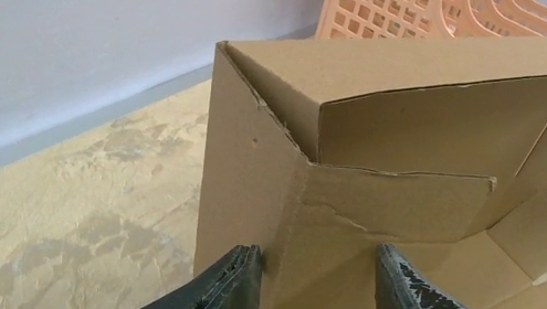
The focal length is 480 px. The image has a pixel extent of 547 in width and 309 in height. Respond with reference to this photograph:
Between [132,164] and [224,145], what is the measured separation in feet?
0.754

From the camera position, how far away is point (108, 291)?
286 mm

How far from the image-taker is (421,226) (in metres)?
0.141

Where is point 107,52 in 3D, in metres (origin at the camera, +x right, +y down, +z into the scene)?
(-0.139, -0.086, 0.431)

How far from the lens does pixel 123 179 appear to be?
36.2 cm

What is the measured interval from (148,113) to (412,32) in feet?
0.960

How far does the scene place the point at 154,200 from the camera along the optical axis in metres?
0.351

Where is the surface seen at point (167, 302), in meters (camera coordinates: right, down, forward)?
(-0.021, 0.030, 0.097)

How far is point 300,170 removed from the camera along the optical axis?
0.124 m

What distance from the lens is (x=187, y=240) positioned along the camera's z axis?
32.7 cm

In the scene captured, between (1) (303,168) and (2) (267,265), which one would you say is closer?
(1) (303,168)

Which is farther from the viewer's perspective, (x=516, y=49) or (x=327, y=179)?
(x=516, y=49)

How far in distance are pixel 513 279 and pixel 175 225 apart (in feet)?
0.849

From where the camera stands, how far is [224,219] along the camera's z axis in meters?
0.174

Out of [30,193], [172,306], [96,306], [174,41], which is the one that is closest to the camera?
[172,306]

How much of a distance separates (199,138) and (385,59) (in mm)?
277

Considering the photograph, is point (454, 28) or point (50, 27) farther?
point (454, 28)

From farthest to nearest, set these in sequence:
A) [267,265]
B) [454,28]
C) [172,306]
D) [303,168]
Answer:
1. [454,28]
2. [267,265]
3. [303,168]
4. [172,306]

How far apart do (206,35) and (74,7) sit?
0.160 meters

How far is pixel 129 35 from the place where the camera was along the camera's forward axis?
0.441 m

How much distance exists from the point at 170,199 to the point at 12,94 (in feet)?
0.465

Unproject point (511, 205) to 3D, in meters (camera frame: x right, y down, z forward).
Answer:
(0.196, 0.042, 0.369)

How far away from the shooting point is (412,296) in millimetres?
94
